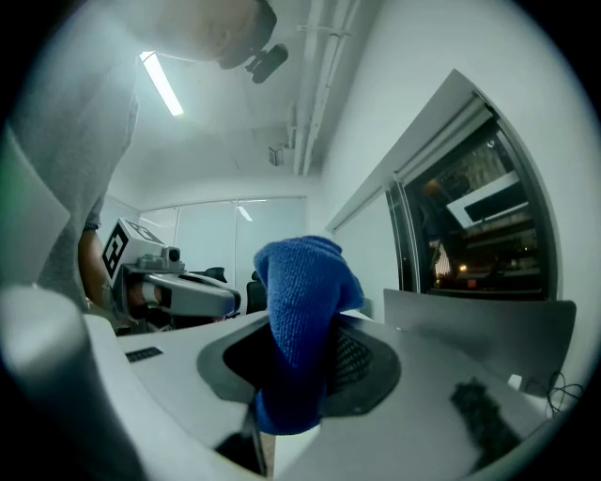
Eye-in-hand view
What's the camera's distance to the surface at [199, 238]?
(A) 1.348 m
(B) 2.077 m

B

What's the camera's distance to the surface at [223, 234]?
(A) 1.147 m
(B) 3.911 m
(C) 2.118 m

C

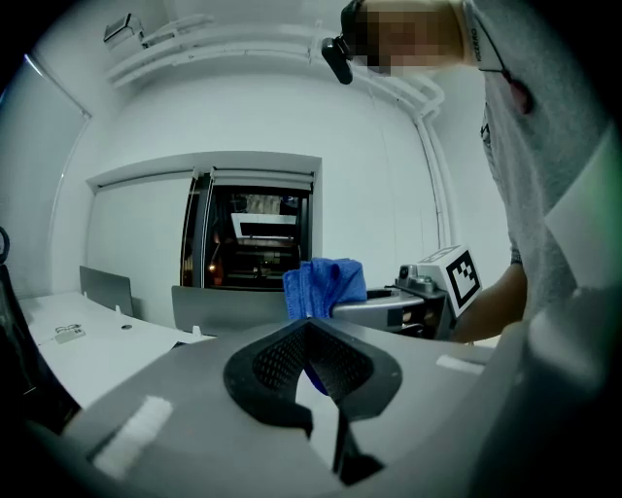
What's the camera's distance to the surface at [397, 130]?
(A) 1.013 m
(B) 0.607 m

A

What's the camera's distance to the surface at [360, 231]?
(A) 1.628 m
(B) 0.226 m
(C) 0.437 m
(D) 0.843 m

D

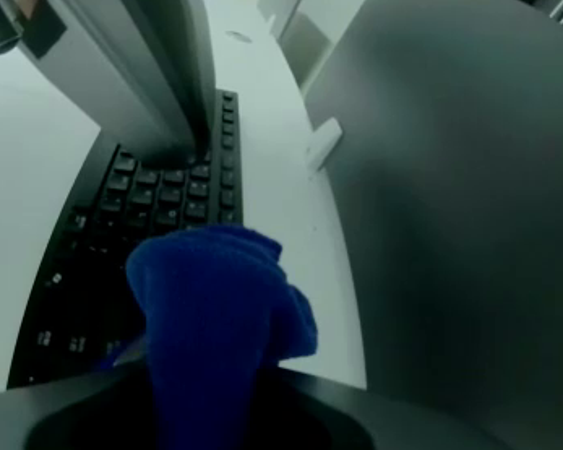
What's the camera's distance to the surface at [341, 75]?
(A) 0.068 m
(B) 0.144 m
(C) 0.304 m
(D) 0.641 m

C

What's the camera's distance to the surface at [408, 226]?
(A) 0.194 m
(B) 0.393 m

A

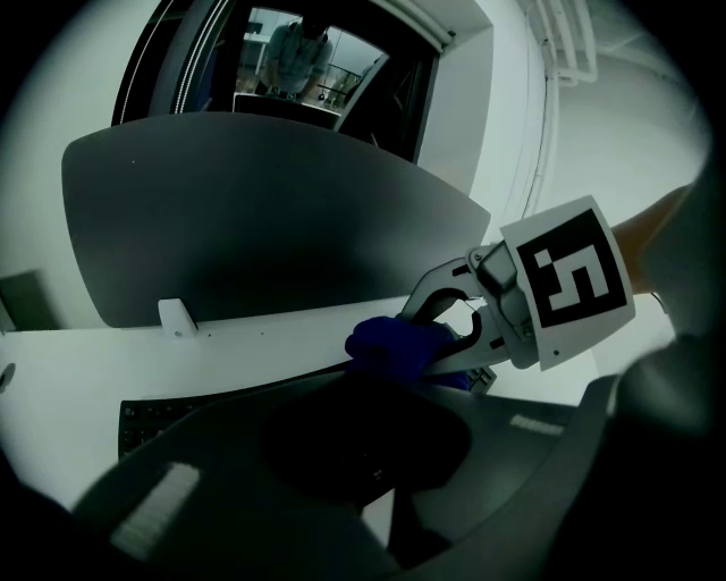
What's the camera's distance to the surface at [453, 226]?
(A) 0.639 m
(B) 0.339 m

B

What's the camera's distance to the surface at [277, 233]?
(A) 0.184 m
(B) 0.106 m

A

